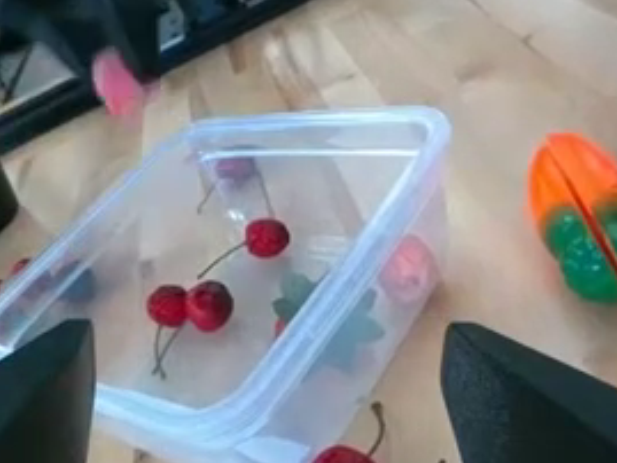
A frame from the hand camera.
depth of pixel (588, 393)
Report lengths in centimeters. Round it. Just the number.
9
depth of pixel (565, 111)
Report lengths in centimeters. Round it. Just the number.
39
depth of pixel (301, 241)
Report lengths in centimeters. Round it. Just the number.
38
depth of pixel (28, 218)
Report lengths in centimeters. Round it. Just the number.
55
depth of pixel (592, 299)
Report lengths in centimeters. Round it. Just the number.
27
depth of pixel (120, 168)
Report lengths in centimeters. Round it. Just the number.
56
